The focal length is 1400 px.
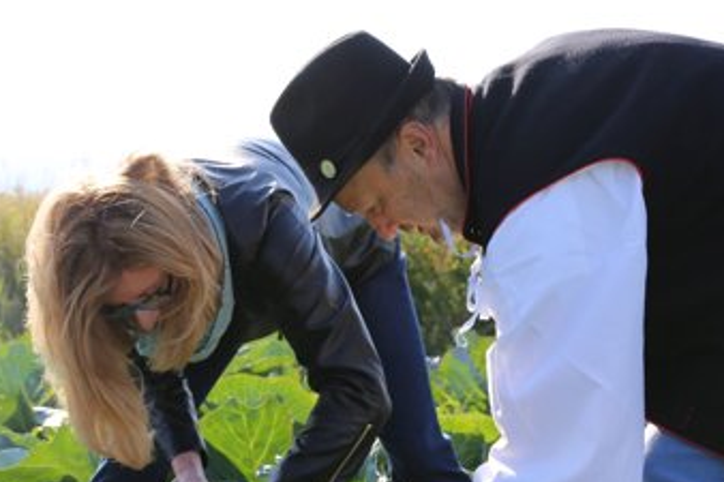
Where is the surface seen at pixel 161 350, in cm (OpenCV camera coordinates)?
(-33, 18, 231)

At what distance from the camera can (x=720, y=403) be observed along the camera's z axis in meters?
2.04

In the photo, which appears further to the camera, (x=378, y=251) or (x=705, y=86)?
(x=378, y=251)

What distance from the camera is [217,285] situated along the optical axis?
7.49 feet

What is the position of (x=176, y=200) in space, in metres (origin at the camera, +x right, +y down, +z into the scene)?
(-0.29, -0.06, 2.22)

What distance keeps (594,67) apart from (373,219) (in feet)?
1.33

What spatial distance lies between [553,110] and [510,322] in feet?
1.02

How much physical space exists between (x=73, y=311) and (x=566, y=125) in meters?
0.82

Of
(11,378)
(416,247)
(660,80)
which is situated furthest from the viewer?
(416,247)

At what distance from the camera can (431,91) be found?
2051 millimetres

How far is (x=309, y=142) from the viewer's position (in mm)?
2075

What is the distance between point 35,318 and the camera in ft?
7.60

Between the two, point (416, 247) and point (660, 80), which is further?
point (416, 247)

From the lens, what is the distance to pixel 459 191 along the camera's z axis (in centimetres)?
205

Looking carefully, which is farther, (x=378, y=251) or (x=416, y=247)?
(x=416, y=247)

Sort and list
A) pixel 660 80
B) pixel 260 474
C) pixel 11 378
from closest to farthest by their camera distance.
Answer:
pixel 660 80, pixel 260 474, pixel 11 378

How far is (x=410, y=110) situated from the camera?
2022 millimetres

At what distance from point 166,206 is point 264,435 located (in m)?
0.95

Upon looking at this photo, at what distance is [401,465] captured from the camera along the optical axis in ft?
9.10

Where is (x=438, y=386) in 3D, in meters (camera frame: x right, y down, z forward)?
(0.23, 0.45, 4.26)

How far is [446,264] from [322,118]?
506 cm

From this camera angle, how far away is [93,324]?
224 cm

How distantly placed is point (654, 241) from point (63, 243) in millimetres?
901
